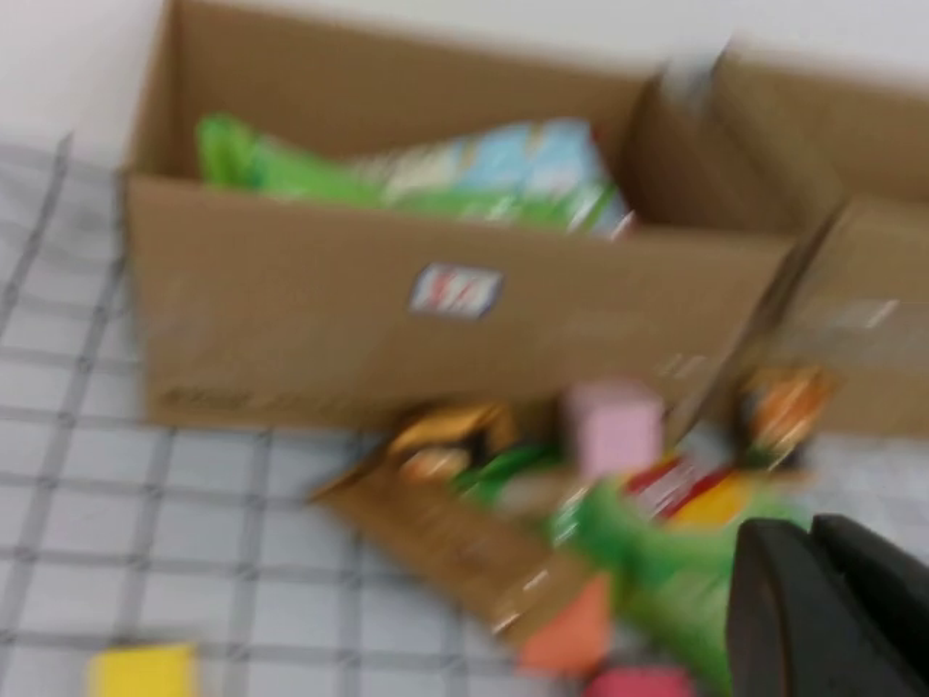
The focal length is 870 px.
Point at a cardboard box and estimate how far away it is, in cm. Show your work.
Location: (282, 311)
Edge pixels: (127, 203), (758, 301)
Size in the image = √((758 − 127)² + (301 − 203)²) = 639 px
Physical size ≈ 30.2 cm
Distance = focal length × physical size / size in the image = 870 × 30.2 / 639 = 41.1 cm
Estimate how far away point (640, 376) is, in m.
0.47
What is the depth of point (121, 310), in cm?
51.0
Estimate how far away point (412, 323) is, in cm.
41.3
